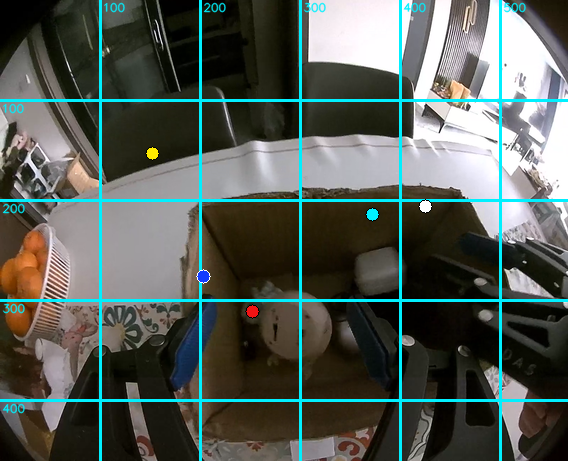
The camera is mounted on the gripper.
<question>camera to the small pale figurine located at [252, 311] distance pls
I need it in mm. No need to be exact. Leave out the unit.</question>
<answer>221</answer>
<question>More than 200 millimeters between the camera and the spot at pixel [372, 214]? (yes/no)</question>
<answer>no</answer>
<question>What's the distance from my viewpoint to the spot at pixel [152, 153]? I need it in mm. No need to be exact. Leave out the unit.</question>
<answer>408</answer>
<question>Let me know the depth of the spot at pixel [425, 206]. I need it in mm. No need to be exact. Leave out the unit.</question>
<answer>159</answer>
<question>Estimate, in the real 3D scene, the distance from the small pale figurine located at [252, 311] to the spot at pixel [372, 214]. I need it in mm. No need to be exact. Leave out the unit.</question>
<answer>152</answer>
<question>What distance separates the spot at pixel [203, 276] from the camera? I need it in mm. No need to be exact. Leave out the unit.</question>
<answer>140</answer>
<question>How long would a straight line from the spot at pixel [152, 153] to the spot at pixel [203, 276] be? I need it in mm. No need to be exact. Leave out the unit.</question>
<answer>426</answer>
